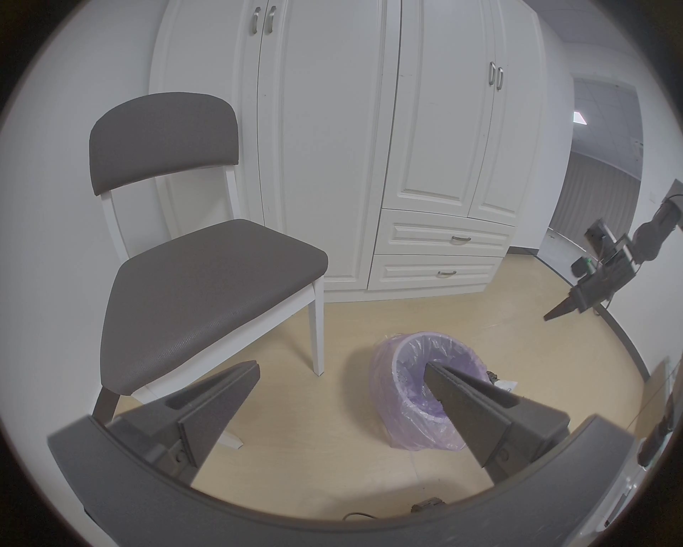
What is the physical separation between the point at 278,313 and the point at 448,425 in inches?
14.76

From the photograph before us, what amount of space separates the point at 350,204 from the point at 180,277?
0.52 m

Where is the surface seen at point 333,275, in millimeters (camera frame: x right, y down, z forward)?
(-32, 4, 757)

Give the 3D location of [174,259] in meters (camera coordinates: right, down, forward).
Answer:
(-0.327, -0.029, 0.285)

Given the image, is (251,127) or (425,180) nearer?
(251,127)

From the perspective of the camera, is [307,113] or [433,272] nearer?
[307,113]

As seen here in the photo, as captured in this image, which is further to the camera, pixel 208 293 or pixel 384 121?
pixel 384 121

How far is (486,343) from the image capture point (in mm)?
675

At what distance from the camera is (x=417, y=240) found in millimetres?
704

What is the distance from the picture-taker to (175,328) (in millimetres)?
167

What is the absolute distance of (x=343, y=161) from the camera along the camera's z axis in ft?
1.67

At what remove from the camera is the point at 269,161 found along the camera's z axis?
1.568ft

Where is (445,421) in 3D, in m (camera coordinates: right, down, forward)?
(0.193, 0.272, 0.256)

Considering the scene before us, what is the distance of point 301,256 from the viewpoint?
12.61 inches

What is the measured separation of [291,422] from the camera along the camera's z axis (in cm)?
42.8

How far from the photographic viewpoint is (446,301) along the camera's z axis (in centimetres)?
90.7

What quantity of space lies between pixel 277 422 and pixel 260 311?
1.393ft

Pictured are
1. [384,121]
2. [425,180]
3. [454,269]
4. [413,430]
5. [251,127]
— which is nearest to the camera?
[413,430]

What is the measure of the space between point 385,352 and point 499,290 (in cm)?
114.8

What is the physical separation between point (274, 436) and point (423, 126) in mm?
1022

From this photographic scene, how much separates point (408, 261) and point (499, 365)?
60.5 centimetres

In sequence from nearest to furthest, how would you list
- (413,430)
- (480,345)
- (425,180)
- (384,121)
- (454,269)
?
1. (413,430)
2. (384,121)
3. (425,180)
4. (480,345)
5. (454,269)

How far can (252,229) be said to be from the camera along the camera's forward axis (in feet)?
1.36
